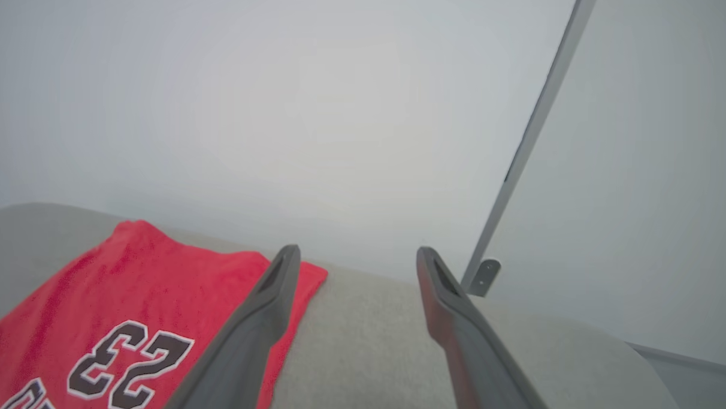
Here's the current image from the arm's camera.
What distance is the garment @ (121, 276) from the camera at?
13.8 inches

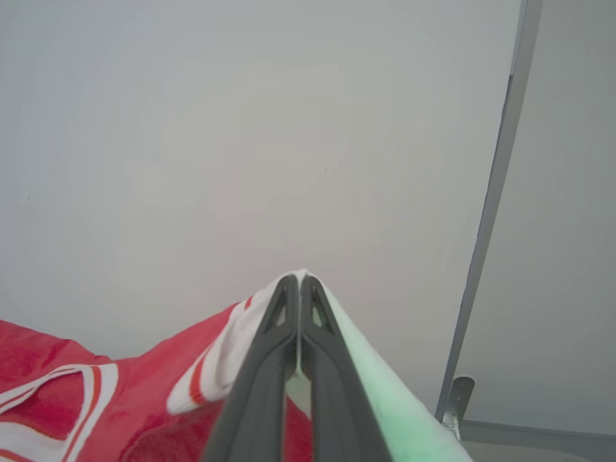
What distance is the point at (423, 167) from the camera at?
19.1 inches

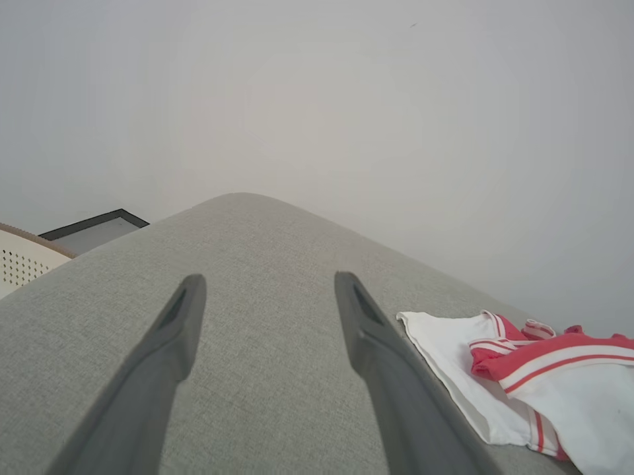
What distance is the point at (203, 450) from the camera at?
7.1 inches

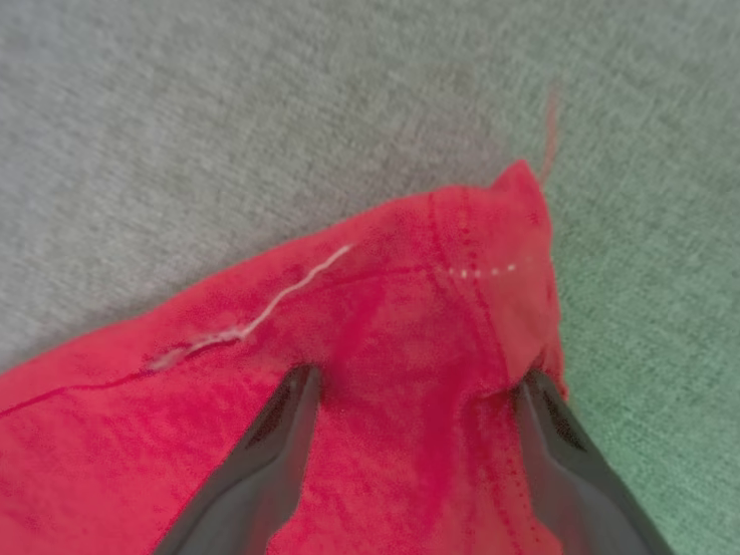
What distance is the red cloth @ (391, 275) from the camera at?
3.9 inches

